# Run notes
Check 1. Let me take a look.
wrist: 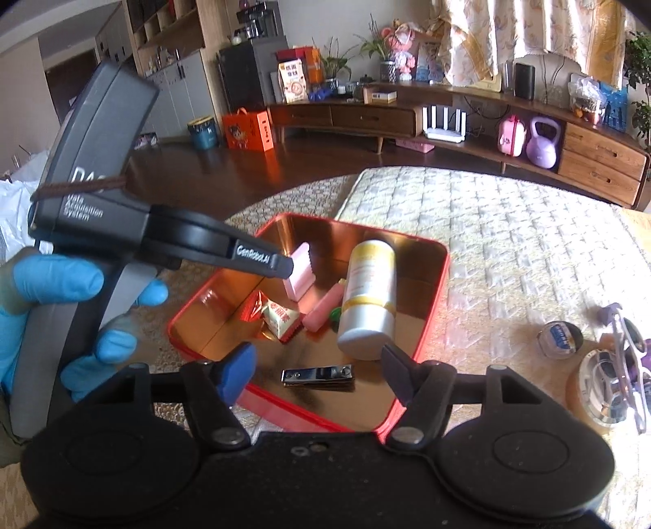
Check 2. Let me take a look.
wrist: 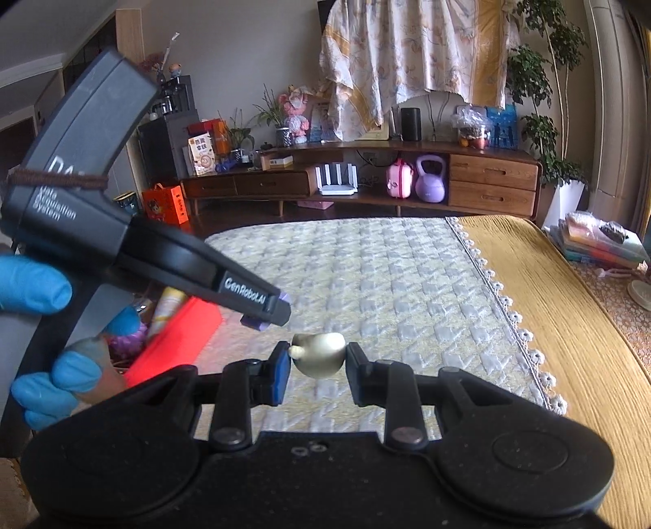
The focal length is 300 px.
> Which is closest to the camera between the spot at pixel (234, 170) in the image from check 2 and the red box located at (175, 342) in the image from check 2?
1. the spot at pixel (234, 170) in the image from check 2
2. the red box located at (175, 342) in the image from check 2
2
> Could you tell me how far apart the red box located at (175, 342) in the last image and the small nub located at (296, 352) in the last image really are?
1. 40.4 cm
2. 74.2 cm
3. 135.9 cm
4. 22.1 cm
4
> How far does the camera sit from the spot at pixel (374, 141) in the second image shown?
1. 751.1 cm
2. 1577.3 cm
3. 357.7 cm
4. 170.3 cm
4
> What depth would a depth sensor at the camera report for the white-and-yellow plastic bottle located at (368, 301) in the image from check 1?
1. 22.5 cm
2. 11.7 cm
1
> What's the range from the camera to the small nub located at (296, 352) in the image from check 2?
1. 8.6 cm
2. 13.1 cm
2
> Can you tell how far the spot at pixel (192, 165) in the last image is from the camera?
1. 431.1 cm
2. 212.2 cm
2
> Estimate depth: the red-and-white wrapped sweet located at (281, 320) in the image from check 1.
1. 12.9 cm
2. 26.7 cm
2
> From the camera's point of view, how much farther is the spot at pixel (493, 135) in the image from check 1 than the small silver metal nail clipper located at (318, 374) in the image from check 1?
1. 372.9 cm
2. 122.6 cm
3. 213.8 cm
2
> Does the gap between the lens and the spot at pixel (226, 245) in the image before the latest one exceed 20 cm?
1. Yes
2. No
2
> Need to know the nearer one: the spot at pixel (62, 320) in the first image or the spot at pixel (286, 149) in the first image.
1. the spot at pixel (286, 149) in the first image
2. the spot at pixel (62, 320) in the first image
2
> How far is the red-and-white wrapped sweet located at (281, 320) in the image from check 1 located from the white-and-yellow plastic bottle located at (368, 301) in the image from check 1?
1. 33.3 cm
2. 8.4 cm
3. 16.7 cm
2
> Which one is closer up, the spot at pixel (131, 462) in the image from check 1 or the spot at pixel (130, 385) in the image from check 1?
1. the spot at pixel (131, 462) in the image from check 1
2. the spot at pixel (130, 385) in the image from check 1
1
